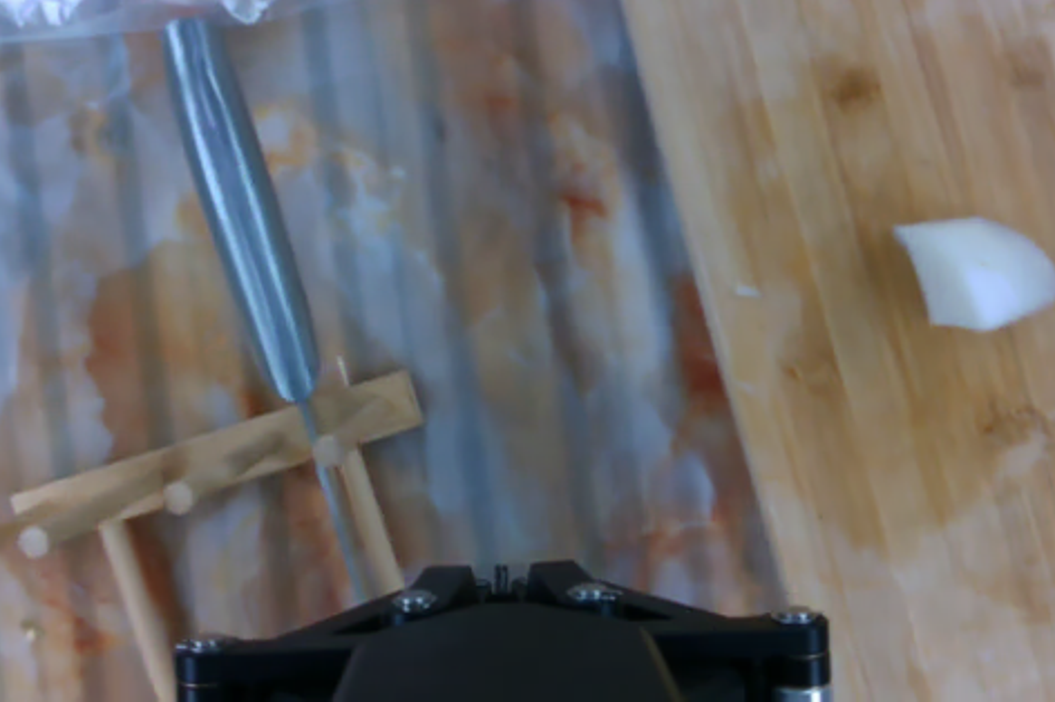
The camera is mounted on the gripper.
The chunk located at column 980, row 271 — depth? The depth is 31.4 cm.
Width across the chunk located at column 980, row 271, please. 3.9 cm or so.
